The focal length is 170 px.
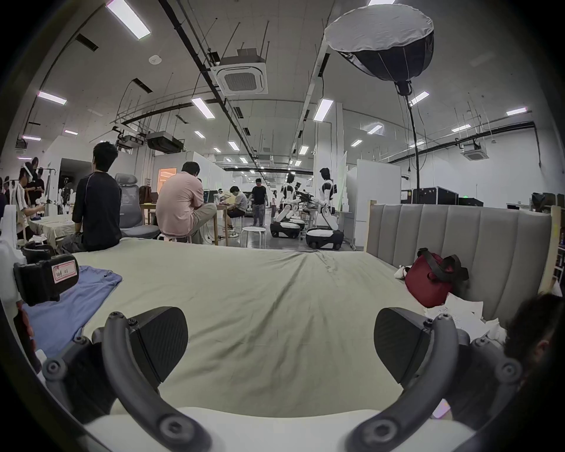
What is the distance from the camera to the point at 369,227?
1.08m

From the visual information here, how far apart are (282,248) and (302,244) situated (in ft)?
1.78

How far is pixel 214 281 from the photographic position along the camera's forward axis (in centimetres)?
57.2

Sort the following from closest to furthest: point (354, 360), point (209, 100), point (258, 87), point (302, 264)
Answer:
point (354, 360) < point (302, 264) < point (258, 87) < point (209, 100)

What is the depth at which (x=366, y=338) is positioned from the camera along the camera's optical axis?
12.22 inches

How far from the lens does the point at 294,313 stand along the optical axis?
1.391 ft

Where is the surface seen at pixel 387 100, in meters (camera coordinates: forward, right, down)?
(3.917, 3.610, -4.331)

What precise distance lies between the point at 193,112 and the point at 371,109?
266.33 inches

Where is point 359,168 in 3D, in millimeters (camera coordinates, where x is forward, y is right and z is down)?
(2874, 1477, -1112)

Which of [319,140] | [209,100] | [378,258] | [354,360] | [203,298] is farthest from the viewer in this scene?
[319,140]

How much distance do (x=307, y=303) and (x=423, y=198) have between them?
423.9 cm

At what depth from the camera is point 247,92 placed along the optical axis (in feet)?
9.24

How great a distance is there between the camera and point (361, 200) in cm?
295.1

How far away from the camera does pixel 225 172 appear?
739.6 cm

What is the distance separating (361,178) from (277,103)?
466.2cm

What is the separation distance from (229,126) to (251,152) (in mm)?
1695

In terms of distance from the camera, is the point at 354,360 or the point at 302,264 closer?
the point at 354,360

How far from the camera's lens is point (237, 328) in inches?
13.49

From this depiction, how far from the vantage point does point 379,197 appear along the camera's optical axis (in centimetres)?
288.1

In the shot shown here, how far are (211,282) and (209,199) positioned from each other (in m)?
1.76

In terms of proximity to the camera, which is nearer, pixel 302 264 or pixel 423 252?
pixel 423 252

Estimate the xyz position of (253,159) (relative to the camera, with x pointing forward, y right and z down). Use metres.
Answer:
(7.388, -1.362, -3.137)

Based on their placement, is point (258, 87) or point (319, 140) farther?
point (319, 140)
